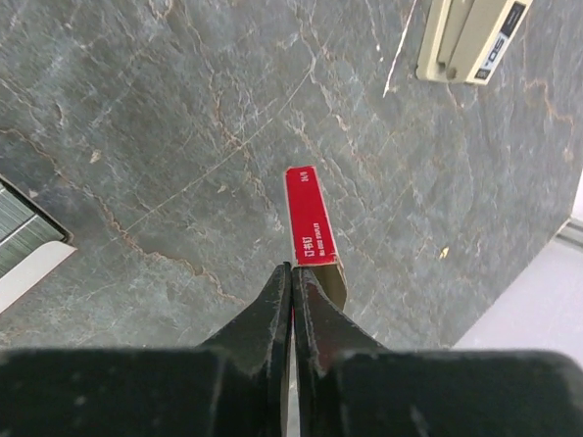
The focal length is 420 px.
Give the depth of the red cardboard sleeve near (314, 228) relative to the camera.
Around 15.1 centimeters
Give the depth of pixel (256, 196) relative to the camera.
Around 21.2 centimeters
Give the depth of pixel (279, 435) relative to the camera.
Around 6.3 centimeters
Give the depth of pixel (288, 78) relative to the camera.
Around 19.6 centimeters
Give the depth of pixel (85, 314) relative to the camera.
Around 17.8 centimeters
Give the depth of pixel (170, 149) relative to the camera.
Around 17.3 centimeters
